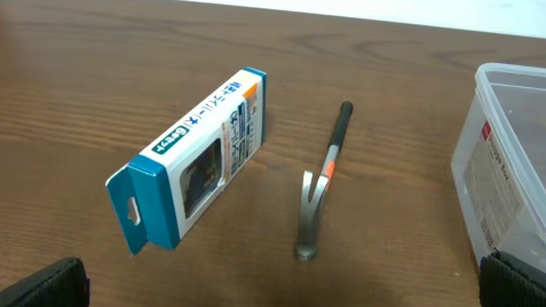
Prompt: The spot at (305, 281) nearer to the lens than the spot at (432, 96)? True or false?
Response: True

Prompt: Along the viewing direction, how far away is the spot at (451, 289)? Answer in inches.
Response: 9.9 in

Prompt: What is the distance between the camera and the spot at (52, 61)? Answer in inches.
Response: 18.0 in

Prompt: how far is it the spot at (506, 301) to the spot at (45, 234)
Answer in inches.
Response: 11.6 in

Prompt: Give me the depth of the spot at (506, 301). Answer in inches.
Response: 3.1 in

